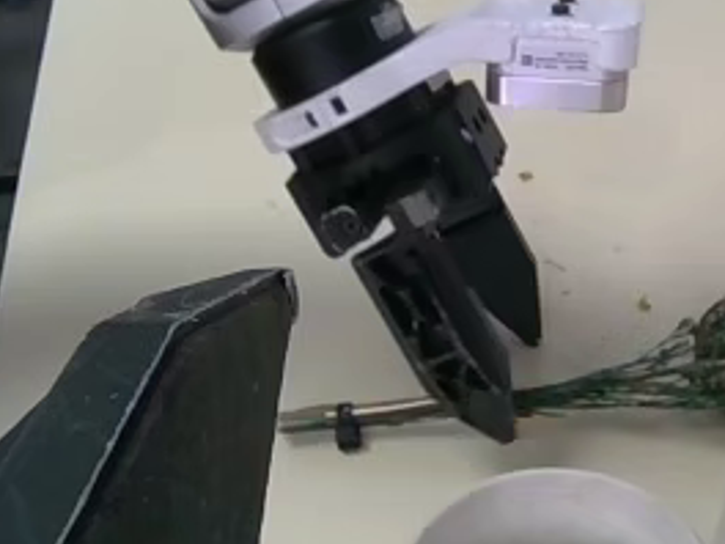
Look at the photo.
> How much more depth does the point at (50,317) have than the point at (328,130)?
4.4 inches
> How much more depth does the point at (514,26) have than the point at (462,517)?
4.4 inches
> How much more depth does the point at (583,287) have than the point at (201,520)?
13.4 inches
